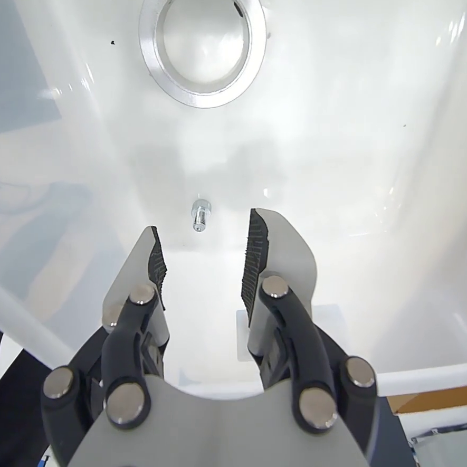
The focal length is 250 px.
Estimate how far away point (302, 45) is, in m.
0.11
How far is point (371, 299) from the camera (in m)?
0.24
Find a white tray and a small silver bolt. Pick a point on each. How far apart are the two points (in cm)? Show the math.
White tray: at (426, 136), depth ≈ 13.4 cm
Small silver bolt: at (199, 216), depth ≈ 16.0 cm
Difference in the image plane ≈ 13.7 cm
Depth difference = 16.0 - 13.4 = 2.6 cm
Straight-line distance = √(difference in the image plane² + depth difference²) = √(13.7² + 2.6²) = 13.9 cm
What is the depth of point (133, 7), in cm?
10.0
